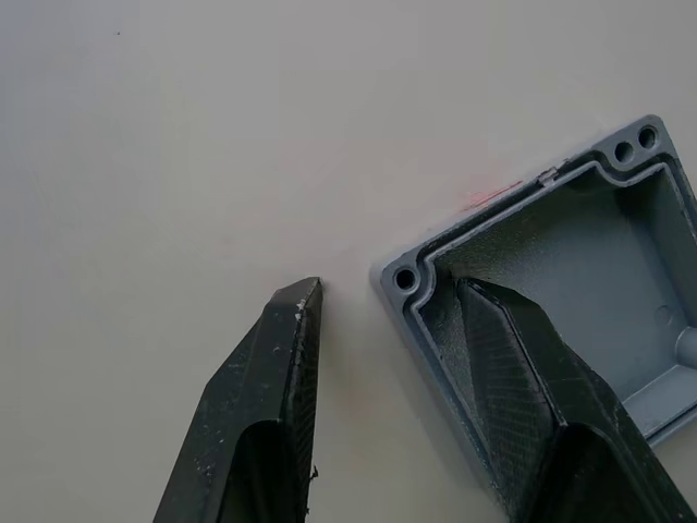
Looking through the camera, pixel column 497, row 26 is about 0.105 m away.
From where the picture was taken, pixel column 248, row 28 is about 0.098 m away.
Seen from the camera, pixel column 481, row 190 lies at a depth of 0.106 m.
